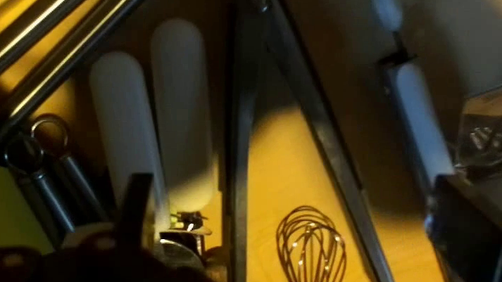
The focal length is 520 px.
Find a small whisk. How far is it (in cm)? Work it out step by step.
Pixel: (311, 253)
Endpoints: (278, 260), (346, 252)
Apparent size = √((346 - 278)² + (260 - 252)²) = 68 px
Actual size ≈ 4.2 cm
Distance from the camera = focal length · actual size / apparent size = 520 · 4.2 / 68 = 32.1 cm
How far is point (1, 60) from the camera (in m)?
0.261
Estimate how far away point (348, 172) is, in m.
0.296
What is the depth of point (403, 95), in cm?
25.9
